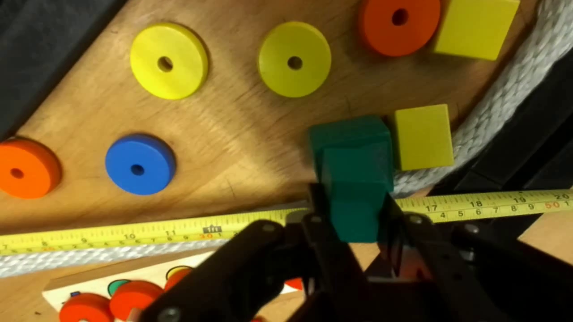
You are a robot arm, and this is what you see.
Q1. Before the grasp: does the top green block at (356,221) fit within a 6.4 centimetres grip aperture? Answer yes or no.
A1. yes

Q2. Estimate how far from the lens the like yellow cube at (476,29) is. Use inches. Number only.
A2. 6.2

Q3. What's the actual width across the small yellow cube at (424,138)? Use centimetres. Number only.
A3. 2.8

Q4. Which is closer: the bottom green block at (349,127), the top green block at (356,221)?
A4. top green block

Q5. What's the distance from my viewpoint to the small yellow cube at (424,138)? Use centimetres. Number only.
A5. 17.1

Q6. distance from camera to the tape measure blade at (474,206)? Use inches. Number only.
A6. 7.4

